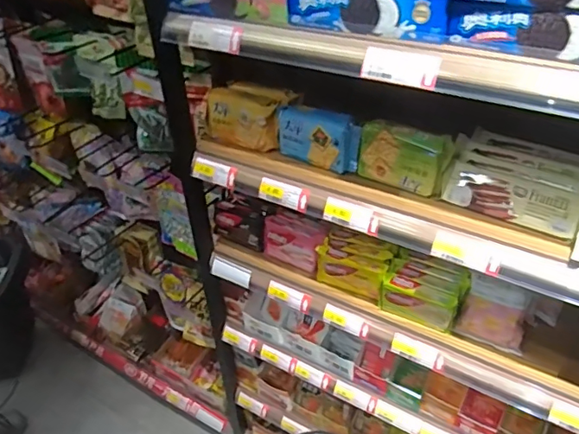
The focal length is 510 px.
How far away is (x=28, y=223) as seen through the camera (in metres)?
1.718

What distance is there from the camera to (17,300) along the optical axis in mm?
1702

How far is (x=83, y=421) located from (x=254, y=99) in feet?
4.797

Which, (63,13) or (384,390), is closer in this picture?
(384,390)

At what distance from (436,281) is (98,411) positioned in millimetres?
1456

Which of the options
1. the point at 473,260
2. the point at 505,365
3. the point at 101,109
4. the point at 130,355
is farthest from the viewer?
the point at 130,355

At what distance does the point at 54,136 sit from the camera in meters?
1.510

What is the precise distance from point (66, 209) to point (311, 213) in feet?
3.715

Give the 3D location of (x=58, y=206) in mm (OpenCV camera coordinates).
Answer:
(-760, -36, 1671)

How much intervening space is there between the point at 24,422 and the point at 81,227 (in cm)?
71.8

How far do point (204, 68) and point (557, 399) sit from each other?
0.879 meters

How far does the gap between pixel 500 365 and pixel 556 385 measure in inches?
3.25

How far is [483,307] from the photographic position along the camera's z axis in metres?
0.850

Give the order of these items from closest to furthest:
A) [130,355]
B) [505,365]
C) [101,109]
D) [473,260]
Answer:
1. [473,260]
2. [505,365]
3. [101,109]
4. [130,355]

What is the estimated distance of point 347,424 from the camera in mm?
1207

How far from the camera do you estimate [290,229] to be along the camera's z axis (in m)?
0.994

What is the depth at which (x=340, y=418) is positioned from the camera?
1.212 metres

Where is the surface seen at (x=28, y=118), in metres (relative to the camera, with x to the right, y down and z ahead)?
(-0.791, -0.297, 1.539)

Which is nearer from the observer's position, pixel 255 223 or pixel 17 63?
pixel 255 223

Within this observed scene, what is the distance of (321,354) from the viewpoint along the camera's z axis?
3.541 ft

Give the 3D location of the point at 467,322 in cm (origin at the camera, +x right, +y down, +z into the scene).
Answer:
(30.0, 17.9, 85.9)

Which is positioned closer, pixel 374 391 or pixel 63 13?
pixel 374 391

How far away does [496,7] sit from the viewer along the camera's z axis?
0.554 metres
